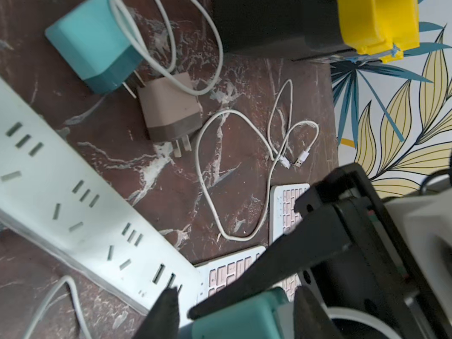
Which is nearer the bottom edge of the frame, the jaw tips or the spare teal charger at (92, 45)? The jaw tips are nearer the bottom of the frame than the spare teal charger at (92, 45).
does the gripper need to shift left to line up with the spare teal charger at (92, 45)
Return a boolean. True
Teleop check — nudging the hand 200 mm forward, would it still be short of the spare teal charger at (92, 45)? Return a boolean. False
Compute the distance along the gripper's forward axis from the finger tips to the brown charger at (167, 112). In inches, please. Approx. 5.3 in.
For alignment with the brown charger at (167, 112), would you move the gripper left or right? The answer is left.
